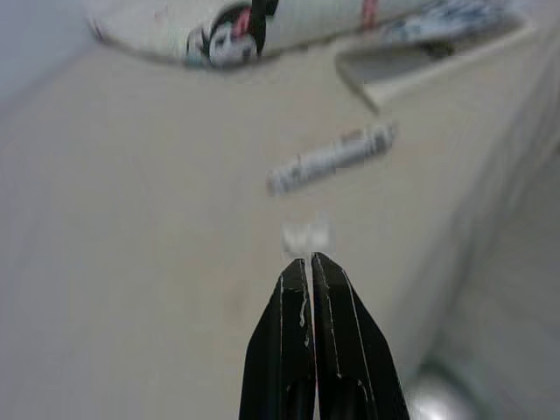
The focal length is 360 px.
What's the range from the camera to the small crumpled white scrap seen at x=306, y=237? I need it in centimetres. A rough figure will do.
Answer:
34 centimetres
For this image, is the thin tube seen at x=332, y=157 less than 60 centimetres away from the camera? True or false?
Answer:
true
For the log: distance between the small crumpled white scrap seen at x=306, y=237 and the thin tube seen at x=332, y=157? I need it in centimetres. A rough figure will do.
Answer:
9 centimetres
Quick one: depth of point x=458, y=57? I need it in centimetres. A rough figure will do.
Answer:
41 centimetres
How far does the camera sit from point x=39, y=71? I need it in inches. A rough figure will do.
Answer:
31 inches
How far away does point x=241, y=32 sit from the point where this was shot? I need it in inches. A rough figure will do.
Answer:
21 inches
